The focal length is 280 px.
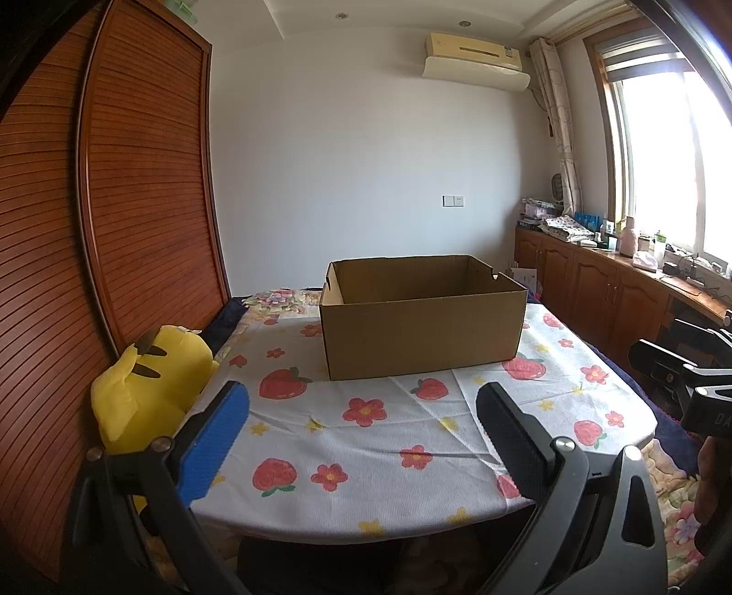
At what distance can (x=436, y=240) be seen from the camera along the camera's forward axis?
84.54 inches

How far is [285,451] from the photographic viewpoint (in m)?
0.278

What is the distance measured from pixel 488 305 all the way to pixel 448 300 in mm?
64

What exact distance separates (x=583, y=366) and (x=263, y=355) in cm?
56.2

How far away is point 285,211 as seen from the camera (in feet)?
6.656

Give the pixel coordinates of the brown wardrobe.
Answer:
(137, 182)

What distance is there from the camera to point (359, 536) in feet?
0.599

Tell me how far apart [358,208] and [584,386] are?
77.08 inches

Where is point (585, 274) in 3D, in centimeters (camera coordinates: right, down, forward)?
(133.7, -17.5, 130.2)

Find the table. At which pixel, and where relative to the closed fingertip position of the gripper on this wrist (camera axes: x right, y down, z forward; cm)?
(366,480), offset (0.2, 14.1, 11.0)

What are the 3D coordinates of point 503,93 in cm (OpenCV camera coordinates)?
(116.6, -175.8, 163.4)

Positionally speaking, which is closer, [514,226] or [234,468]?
[234,468]

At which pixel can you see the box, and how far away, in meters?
(422, 333), 0.376 meters

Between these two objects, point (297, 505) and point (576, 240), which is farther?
point (576, 240)

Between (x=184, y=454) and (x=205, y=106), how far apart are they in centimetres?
138.9

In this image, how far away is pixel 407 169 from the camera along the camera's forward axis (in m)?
1.927

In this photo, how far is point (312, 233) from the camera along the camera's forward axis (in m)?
2.107

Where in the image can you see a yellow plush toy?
(151, 389)

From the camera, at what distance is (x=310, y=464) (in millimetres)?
261

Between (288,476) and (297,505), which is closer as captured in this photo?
(297,505)

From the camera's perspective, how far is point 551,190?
1946 millimetres
